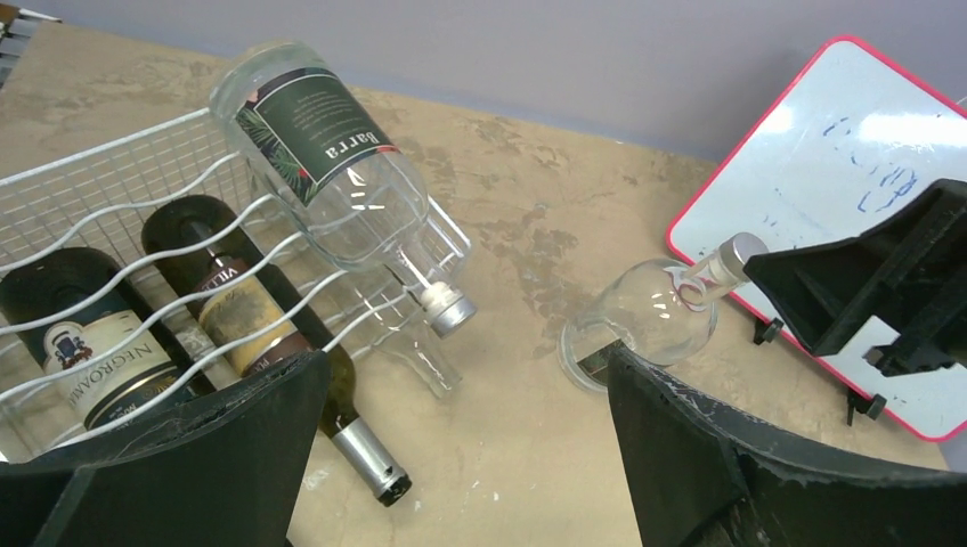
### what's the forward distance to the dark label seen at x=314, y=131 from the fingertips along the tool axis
approximately 200 mm

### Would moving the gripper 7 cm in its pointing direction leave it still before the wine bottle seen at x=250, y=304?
yes

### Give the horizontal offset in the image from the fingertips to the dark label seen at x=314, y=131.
left 106 mm

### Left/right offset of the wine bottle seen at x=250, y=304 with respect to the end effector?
left 172 mm

